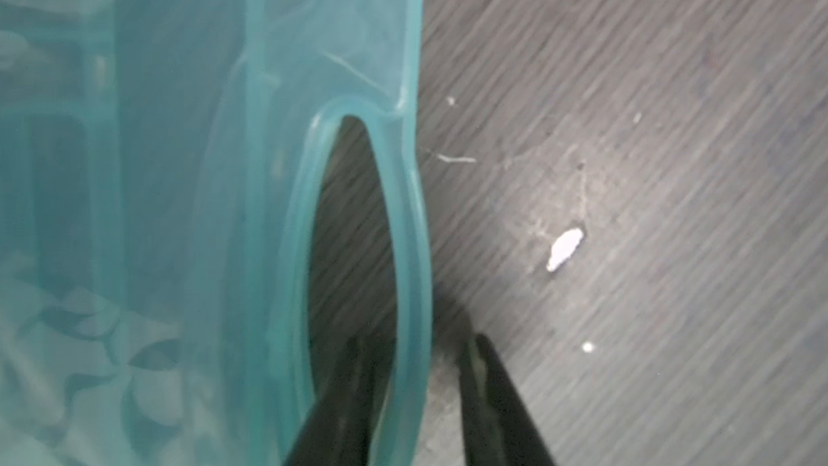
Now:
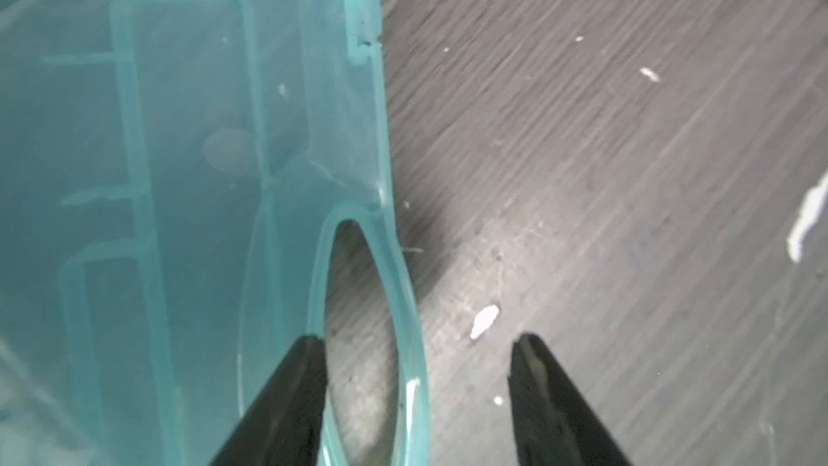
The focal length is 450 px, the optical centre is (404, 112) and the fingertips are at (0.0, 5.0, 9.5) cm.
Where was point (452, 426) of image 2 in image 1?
[528, 378]
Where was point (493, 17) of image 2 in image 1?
out of view
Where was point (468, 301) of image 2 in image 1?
[542, 224]
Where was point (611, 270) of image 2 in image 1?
[740, 175]
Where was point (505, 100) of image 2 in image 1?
out of view
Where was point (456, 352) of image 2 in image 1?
[530, 287]
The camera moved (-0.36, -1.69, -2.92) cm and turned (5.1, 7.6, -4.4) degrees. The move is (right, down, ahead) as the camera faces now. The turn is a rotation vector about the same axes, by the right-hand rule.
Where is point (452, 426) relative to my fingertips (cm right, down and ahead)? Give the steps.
Same point in image 1: (528, 378)
Lens distortion: small
Corrected for the turn = (528, 378) rotated by (-5.1, -7.6, 4.4) degrees = (448, 434)
Disparity in y = 434 - 426 = 8 px, too small to triangulate
Estimated depth ≈ 12.5 cm
Right of the camera ≈ 1.3 cm
Down from the camera ≈ 8.2 cm
Offset = (right, down, depth) - fingertips = (1.3, 8.2, 12.5) - (0.0, 5.0, 9.5) = (1.3, 3.2, 3.0) cm
Between the fingers? no
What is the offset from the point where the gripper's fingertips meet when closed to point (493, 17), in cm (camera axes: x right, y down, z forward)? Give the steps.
Same point in image 1: out of view, so can't triangulate
Estimated depth ≈ 12.1 cm
Right of the camera ≈ 2.4 cm
Down from the camera ≈ -2.4 cm
Offset = (right, down, depth) - fingertips = (2.4, -2.4, 12.1) - (0.0, 5.0, 9.5) = (2.4, -7.4, 2.6) cm
Between the fingers? no
